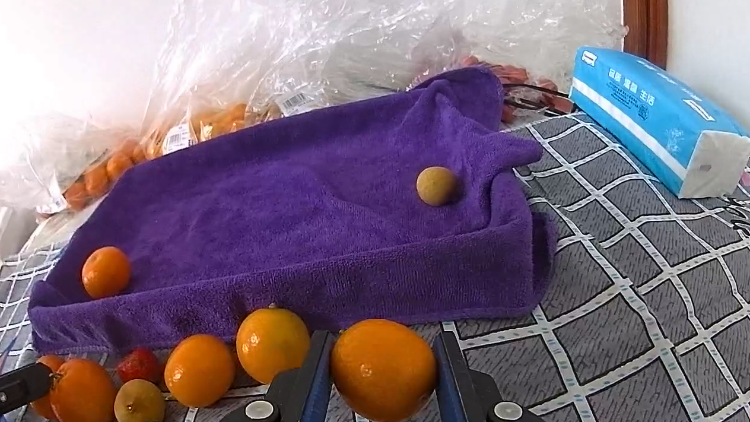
Input: how far between the grey checked cloth at (691, 325) and the small yellow-brown round fruit at (437, 186)
Answer in meters. No need to be exact.
Output: 0.16 m
Input: How far does the blue tissue pack lie from the point of view of this shot (meters)? No need to be exact.
Output: 0.19 m
Input: Camera-to-grey checked cloth range (meters)? No need to be exact.
Output: 0.12 m
